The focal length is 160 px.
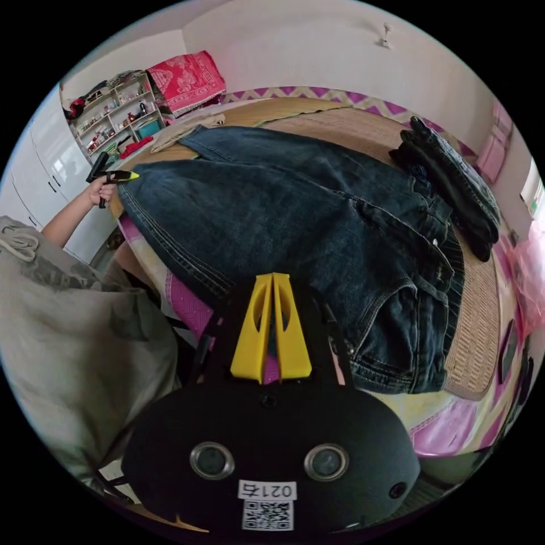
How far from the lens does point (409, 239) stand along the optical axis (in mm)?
177

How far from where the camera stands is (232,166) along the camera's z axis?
0.972 feet

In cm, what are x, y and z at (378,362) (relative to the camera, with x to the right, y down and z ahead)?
(10.4, 8.5, 12.9)

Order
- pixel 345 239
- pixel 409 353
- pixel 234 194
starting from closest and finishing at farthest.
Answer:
pixel 409 353 → pixel 345 239 → pixel 234 194

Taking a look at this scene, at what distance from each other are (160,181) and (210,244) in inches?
13.77

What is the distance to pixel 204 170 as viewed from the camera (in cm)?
31.7

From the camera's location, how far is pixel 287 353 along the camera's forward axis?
6.6cm

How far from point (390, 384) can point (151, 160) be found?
37.57 inches

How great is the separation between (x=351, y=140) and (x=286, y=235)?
1.733 feet

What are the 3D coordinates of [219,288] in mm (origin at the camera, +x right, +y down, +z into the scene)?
(-69, 13, 192)

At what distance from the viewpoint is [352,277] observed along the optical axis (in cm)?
16.9

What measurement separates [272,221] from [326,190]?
10.7cm

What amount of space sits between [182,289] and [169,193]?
0.269 m

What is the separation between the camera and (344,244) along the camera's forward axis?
0.188m

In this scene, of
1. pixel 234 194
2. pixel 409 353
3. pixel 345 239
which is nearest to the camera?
pixel 409 353

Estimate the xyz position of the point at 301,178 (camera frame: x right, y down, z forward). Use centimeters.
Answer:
(4.5, -17.3, 25.0)

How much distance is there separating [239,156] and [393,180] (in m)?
0.361

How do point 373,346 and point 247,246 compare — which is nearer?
point 373,346

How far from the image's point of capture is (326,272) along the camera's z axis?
6.85 inches

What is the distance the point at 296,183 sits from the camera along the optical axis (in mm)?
248

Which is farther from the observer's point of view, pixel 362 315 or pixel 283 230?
pixel 283 230

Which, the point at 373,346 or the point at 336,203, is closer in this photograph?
the point at 373,346

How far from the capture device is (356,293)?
0.161 meters
